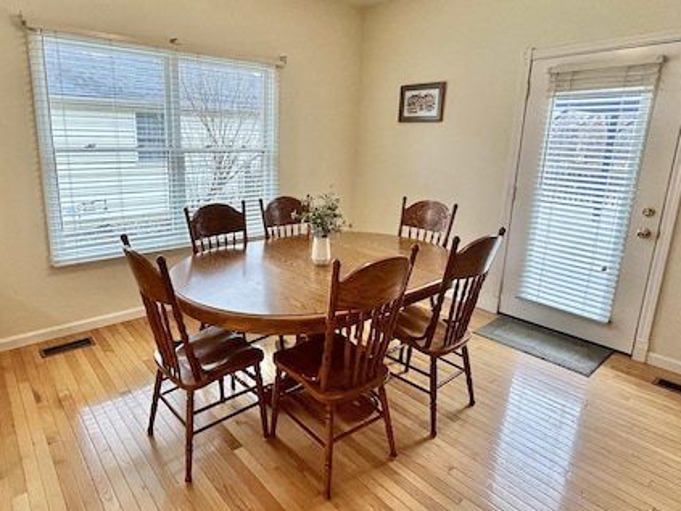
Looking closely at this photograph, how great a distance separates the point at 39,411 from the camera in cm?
202

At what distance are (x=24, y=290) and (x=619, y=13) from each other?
4213mm

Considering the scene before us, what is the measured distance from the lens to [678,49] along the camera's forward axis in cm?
265

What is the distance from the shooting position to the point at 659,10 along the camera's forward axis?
267cm

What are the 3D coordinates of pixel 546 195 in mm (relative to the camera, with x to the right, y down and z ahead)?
(1466, -451, 3270)

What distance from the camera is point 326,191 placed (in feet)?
13.9

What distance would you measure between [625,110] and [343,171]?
231 centimetres

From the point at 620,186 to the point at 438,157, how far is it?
4.37 feet

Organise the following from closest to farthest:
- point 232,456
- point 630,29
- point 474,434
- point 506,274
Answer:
point 232,456 → point 474,434 → point 630,29 → point 506,274

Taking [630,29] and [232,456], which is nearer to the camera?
[232,456]

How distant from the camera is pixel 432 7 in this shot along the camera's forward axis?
358 centimetres

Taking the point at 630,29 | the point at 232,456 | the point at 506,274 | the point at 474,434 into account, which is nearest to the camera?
the point at 232,456

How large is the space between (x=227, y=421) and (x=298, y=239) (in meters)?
1.17

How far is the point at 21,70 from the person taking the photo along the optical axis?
7.22 ft

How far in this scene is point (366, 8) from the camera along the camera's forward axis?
4039 mm

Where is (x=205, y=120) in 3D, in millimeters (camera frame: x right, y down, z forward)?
(-1092, -1084, 3120)

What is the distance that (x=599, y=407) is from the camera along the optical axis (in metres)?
2.57

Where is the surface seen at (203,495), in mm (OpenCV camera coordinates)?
(-571, 974, 1681)

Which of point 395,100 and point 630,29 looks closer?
point 630,29

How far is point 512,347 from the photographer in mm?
3153

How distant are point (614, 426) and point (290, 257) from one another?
1.87 m

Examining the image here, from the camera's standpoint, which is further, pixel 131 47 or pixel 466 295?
pixel 131 47

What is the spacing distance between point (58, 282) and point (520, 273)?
3.45 metres
